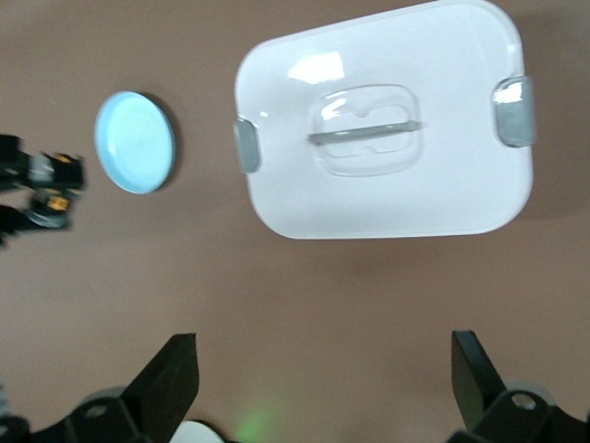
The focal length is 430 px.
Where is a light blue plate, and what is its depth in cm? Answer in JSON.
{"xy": [133, 130], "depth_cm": 81.0}
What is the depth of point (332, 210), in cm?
50.9
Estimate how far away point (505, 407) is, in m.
0.103
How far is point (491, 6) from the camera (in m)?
0.412
